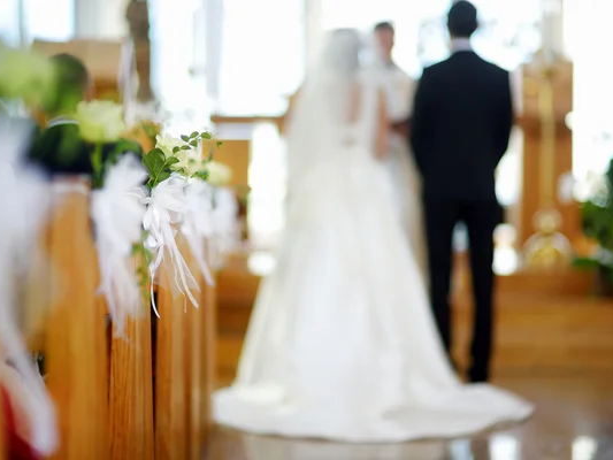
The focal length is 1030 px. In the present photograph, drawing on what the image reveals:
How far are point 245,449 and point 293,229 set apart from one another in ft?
3.94

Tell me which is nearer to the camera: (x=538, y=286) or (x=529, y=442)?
(x=529, y=442)

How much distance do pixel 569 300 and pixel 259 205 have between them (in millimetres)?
4483

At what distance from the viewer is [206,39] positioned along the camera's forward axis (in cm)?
1050

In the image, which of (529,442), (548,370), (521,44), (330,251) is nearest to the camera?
(529,442)

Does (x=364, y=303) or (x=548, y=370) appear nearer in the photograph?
(x=364, y=303)

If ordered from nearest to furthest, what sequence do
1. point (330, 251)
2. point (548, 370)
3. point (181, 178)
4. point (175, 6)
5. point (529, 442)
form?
point (181, 178), point (529, 442), point (330, 251), point (548, 370), point (175, 6)

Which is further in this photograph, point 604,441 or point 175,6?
point 175,6

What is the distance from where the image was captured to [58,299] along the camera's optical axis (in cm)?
161

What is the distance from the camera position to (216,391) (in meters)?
4.58

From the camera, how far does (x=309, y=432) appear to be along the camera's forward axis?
3688 mm

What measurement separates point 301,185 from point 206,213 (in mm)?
1504

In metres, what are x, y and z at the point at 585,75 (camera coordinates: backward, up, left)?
(-10.11, 1.52, -2.75)

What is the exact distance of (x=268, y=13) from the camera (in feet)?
36.0

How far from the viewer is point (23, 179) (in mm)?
1366

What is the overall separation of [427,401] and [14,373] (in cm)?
283

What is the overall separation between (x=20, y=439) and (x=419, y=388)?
2.81 m

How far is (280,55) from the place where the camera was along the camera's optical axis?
10.9 metres

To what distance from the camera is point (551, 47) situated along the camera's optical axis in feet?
24.9

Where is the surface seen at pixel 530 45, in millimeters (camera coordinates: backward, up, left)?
(-7613, 1370, -1664)

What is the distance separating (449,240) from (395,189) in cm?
45

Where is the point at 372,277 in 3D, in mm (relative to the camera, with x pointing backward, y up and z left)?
(-4248, -197, -271)

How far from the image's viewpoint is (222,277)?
5743 millimetres
